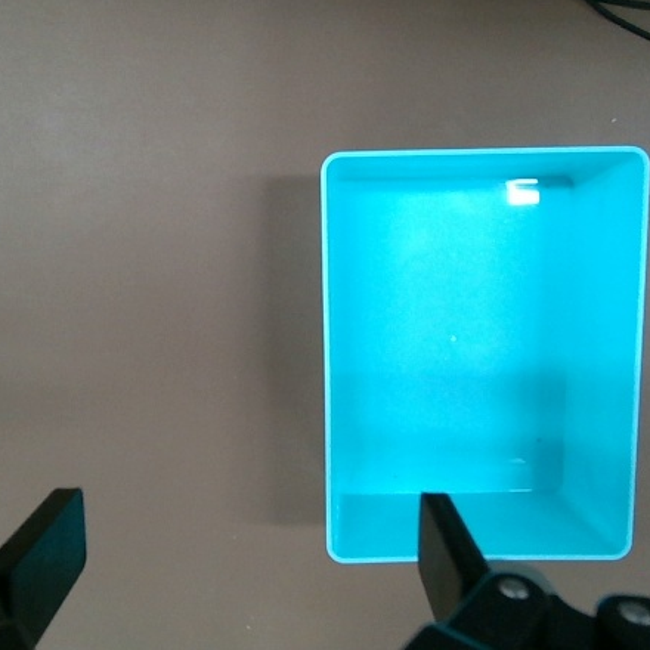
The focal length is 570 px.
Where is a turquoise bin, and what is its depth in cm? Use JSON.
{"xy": [486, 269], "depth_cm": 52.4}
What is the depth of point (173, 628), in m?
0.573
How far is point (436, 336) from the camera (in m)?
0.532
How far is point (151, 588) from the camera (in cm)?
56.8
